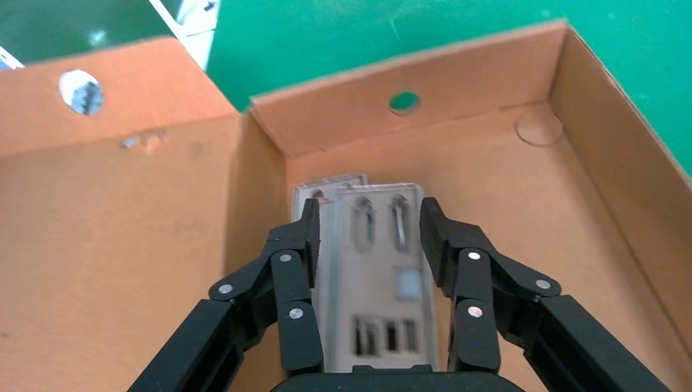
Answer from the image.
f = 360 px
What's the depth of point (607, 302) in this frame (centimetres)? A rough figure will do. around 16 centimetres
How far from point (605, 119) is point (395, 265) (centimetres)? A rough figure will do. around 12 centimetres
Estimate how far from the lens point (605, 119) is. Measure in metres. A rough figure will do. around 0.16 metres
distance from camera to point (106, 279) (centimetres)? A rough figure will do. around 16 centimetres
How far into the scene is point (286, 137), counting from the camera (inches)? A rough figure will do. around 9 inches
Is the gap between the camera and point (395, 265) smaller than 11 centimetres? no
